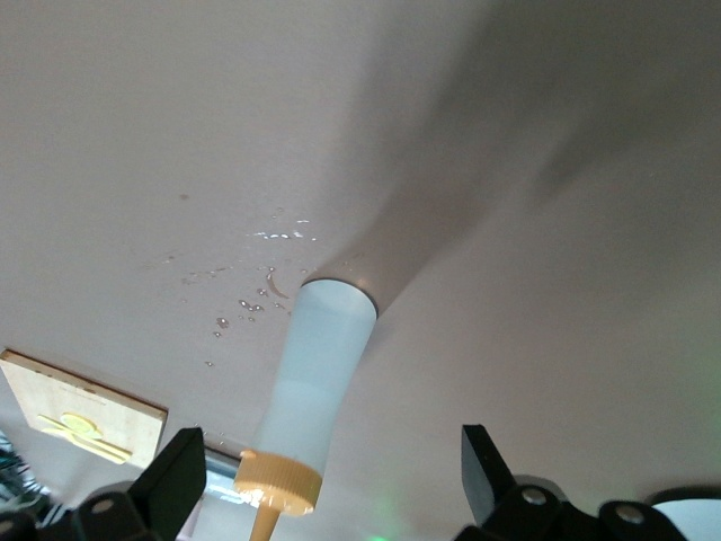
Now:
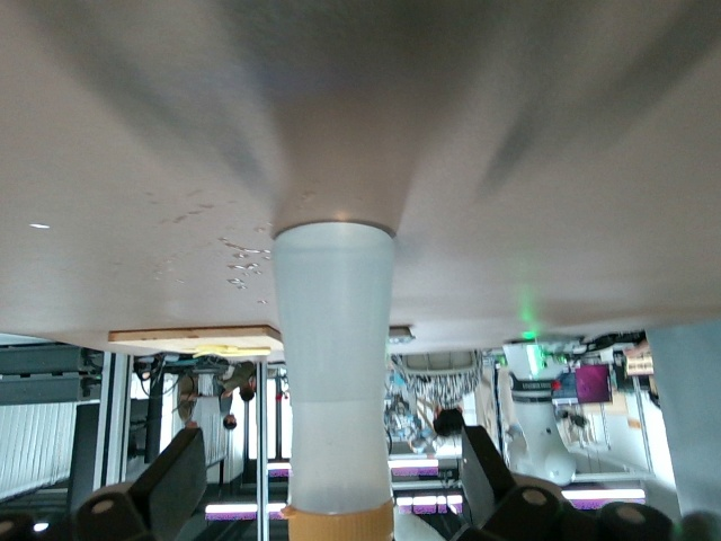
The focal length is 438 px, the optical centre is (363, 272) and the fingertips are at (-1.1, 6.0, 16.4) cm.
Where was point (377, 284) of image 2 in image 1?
[361, 341]
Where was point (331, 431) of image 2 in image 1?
[306, 405]
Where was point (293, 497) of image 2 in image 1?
[255, 444]
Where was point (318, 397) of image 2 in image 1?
[303, 379]
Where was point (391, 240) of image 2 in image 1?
[373, 321]
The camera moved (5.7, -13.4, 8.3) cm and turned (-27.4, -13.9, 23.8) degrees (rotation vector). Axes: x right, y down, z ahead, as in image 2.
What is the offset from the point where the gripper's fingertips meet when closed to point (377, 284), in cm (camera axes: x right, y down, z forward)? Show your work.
In image 1: (361, 341)
Lens distortion: small
Corrected for the turn = (361, 341) rotated by (27.4, 13.9, -23.8) degrees = (455, 101)
Shift in y = 101 − 284 = -183 px
Pixels from centre = 101 − 272 = -171 px
Depth = (focal length × move down − pixels from centre × move ahead) ÷ shift = (438 × (-13.4) − (-171) × 8.3) ÷ (-183) = (-5869.2 − (-1419.3)) ÷ (-183) = -4449.9 ÷ (-183) = 24.3 cm
Right of the camera = (x − centre x) × depth ÷ focal length = (377 − 363) × 24.3 ÷ 438 = 0.8 cm
Down from the camera = (y − centre y) × depth ÷ focal length = (284 − 272) × 24.3 ÷ 438 = 0.7 cm
From the fingertips = (right, down, depth) − fingertips = (0.8, 0.7, 24.3) − (-1.1, 6.0, 16.4) = (1.9, -5.3, 7.9) cm
Would closing now pinch that exact spot? no
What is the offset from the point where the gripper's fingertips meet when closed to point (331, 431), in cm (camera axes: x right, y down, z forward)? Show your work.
In image 1: (306, 405)
Lens distortion: small
Corrected for the turn = (306, 405) rotated by (27.4, 13.9, -23.8) degrees = (426, 185)
Shift in y = 185 − 431 = -246 px
Pixels from centre = 185 − 272 = -87 px
Depth = (focal length × move down − pixels from centre × move ahead) ÷ shift = (438 × (-13.4) − (-87) × 8.3) ÷ (-246) = (-5869.2 − (-722.1)) ÷ (-246) = -5147.1 ÷ (-246) = 20.9 cm
Right of the camera = (x − centre x) × depth ÷ focal length = (331 − 363) × 20.9 ÷ 438 = -1.5 cm
Down from the camera = (y − centre y) × depth ÷ focal length = (431 − 272) × 20.9 ÷ 438 = 7.6 cm
From the fingertips = (right, down, depth) − fingertips = (-1.5, 7.6, 20.9) − (-1.1, 6.0, 16.4) = (-0.4, 1.6, 4.5) cm
Would closing now pinch that exact spot? no
